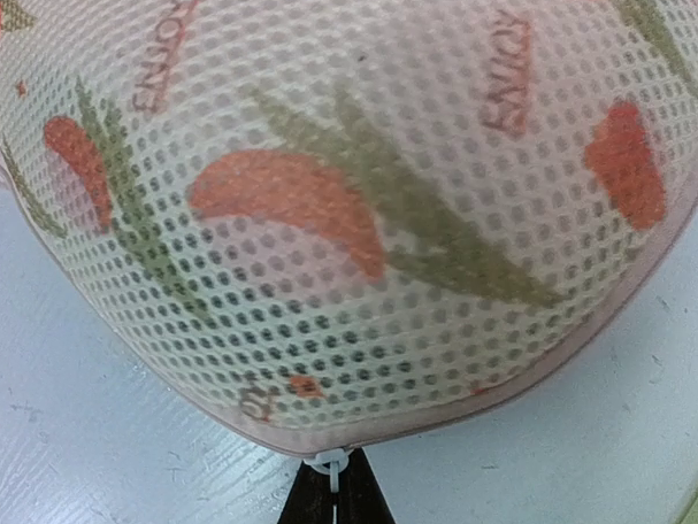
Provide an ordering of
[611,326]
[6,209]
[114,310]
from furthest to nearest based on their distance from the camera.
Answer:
1. [6,209]
2. [611,326]
3. [114,310]

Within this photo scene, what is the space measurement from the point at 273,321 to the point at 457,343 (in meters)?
0.032

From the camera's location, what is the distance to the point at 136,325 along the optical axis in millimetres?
74

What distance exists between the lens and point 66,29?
0.058 meters

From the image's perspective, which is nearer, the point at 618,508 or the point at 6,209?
the point at 618,508

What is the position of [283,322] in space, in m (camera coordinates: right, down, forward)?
(-0.011, 0.010, 0.066)

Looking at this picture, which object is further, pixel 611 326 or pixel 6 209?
pixel 6 209

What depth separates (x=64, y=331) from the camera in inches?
4.54

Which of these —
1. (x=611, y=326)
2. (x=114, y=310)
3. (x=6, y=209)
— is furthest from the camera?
(x=6, y=209)

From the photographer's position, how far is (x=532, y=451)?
0.099m

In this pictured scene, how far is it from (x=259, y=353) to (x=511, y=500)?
9.1 centimetres

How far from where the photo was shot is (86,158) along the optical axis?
6.4cm

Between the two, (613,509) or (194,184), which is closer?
(194,184)

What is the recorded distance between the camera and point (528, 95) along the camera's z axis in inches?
2.18

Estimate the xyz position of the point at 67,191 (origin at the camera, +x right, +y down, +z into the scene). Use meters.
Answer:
(-0.060, -0.015, 0.068)

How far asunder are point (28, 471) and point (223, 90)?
17.3cm

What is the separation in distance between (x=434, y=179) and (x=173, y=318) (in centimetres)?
5.3

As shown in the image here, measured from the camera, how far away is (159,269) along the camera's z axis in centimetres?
6.7

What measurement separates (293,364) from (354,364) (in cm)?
1.1

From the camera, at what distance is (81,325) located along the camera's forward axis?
0.115 meters

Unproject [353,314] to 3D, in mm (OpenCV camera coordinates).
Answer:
(1, 9, 65)

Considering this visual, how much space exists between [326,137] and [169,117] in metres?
0.027

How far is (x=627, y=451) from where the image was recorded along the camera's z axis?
0.315ft
